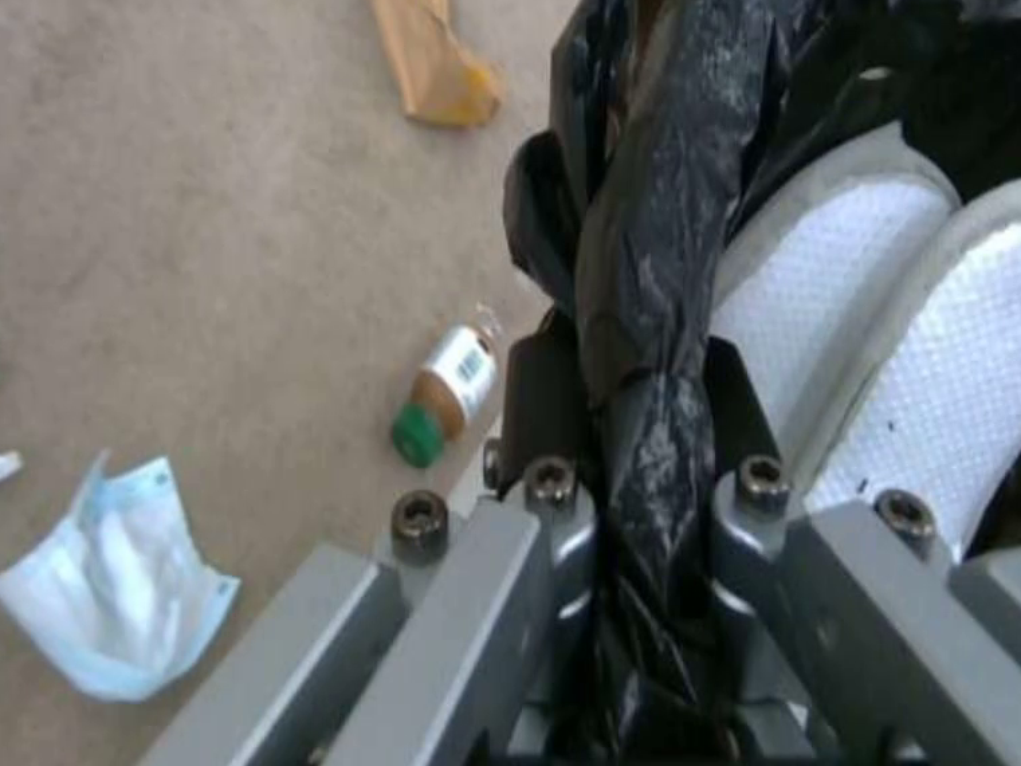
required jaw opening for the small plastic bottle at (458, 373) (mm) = 54
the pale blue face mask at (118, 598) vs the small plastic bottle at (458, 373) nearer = pale blue face mask
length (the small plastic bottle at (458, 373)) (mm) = 147
